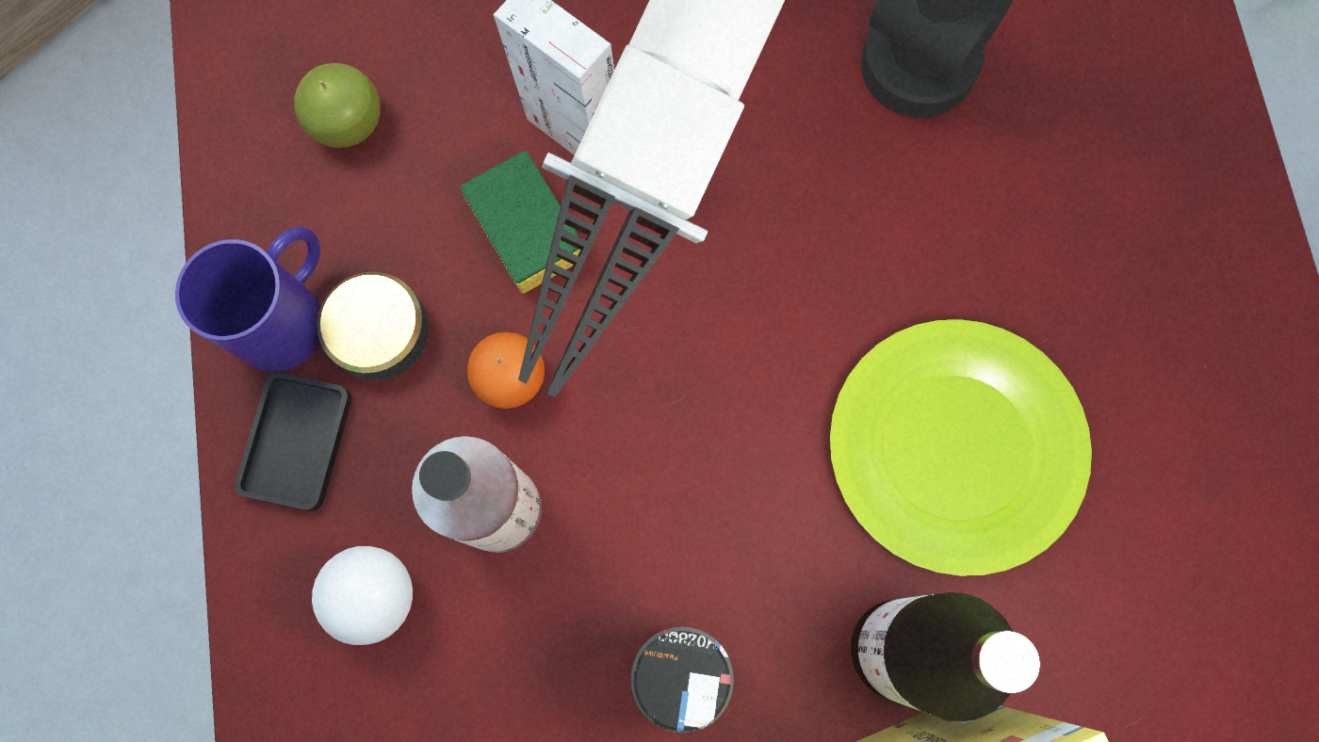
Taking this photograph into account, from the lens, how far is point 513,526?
79.3cm

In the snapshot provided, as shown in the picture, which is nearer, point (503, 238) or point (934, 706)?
point (934, 706)

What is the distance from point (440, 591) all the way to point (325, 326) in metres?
0.231

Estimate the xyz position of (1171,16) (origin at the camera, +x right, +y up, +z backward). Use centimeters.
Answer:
(44.8, 31.0, -96.5)

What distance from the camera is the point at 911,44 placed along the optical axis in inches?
34.10

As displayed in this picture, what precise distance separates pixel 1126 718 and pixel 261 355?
720 millimetres

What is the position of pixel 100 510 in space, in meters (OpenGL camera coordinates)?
(-0.940, -0.235, -1.854)

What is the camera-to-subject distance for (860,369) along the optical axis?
0.885 m

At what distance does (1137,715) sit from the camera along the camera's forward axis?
0.835 m

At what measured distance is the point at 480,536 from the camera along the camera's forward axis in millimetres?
746

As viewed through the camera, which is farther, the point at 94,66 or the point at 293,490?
the point at 94,66

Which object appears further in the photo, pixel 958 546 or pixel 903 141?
pixel 903 141

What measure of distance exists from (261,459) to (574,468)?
255 mm

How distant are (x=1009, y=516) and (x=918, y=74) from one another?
36.9cm

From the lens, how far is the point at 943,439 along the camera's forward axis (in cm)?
88.2

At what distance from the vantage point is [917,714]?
2.753ft

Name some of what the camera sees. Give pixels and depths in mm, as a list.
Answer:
- can [373, 326]: 885 mm

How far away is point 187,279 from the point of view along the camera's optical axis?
0.834m
